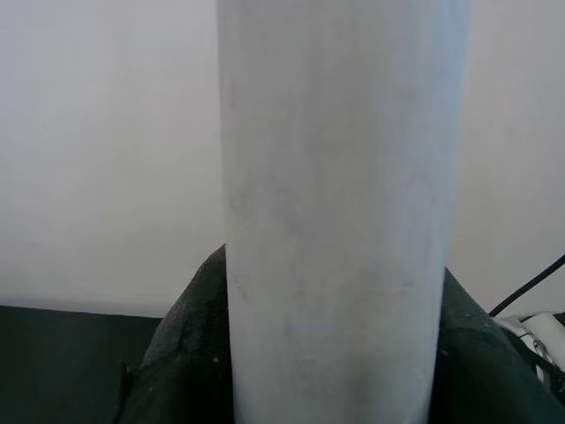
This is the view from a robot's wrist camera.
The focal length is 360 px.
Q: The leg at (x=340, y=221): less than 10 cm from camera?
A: yes
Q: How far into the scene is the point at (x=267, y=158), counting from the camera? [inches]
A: 2.4 in
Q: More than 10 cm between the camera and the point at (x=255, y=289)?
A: no
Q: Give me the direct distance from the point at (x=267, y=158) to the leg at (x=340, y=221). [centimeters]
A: 1.6 cm
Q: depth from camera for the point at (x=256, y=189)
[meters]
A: 0.062 m
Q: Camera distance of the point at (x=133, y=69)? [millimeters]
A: 398 mm
